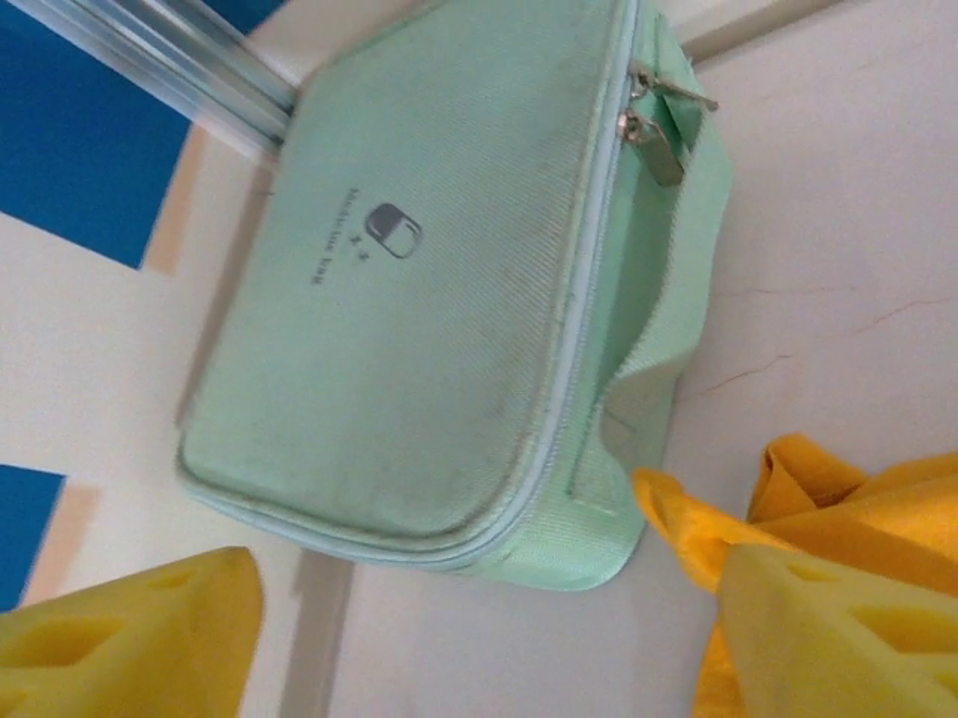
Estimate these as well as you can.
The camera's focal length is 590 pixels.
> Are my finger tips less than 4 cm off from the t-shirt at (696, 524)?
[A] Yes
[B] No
B
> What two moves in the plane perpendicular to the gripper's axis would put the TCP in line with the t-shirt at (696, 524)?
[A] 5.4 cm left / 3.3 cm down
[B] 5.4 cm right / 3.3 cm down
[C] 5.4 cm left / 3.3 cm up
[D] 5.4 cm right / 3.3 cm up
B
